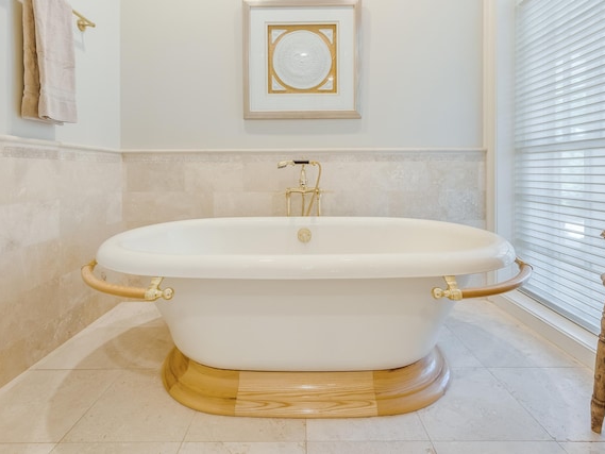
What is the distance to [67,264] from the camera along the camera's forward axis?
1718 millimetres

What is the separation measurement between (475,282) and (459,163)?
749 mm

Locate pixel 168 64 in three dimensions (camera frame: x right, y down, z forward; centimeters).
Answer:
(-82, -99, 218)

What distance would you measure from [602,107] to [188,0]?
7.29 ft

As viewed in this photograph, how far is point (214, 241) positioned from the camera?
1.87m

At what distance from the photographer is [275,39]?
2.15 metres

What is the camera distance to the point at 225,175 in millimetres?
2191

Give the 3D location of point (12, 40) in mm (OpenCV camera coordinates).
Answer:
(-1132, -726, 1393)

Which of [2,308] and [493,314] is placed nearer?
[2,308]

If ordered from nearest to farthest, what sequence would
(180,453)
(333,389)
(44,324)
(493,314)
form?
(180,453)
(333,389)
(44,324)
(493,314)

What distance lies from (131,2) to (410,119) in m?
1.84

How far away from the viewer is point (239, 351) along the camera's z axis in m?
1.20

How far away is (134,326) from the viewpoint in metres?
1.87

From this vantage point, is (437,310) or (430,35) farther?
(430,35)

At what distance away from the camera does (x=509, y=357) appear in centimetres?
154

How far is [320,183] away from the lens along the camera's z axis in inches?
86.8

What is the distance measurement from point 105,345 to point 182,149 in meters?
1.17

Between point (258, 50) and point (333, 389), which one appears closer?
point (333, 389)

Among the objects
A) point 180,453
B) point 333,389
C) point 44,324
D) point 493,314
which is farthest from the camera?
point 493,314

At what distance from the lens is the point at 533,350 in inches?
62.9

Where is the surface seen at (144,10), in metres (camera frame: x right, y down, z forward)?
(-0.96, -1.31, 2.16)

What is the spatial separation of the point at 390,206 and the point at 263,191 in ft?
2.61

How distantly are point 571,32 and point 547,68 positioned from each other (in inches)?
7.7
